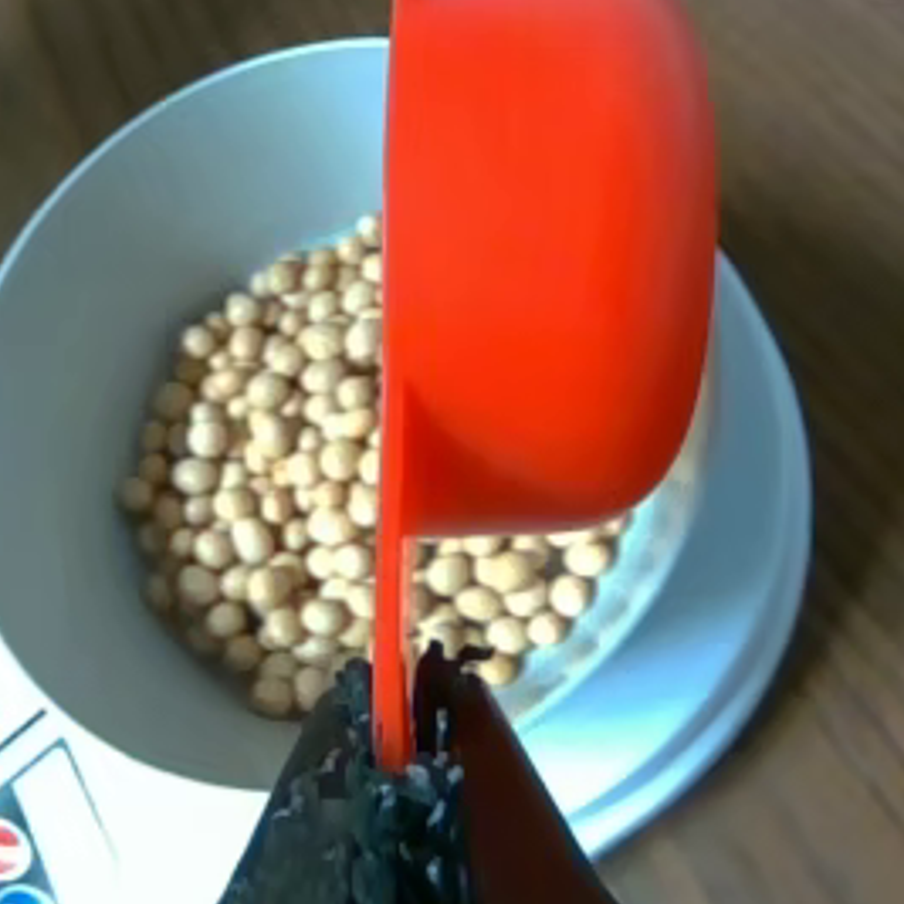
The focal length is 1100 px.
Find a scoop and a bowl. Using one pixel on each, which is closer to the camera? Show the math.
Scoop: at (553, 198), depth ≈ 9.3 cm
Bowl: at (235, 177), depth ≈ 19.9 cm
Comparison: 9.3 < 19.9
Answer: scoop
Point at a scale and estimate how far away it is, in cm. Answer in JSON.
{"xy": [32, 858], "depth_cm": 21.5}
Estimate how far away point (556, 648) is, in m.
0.170
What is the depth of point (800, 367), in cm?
22.8
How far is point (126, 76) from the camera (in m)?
0.309
